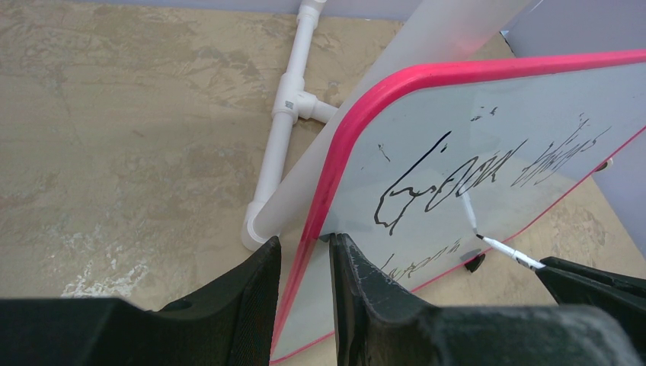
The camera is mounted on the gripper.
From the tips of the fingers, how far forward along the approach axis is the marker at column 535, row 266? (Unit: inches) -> ~2 in
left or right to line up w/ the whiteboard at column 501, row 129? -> Right
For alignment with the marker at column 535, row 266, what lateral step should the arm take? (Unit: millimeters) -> Right by 195 mm
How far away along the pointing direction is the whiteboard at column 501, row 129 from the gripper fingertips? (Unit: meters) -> ~0.04 m
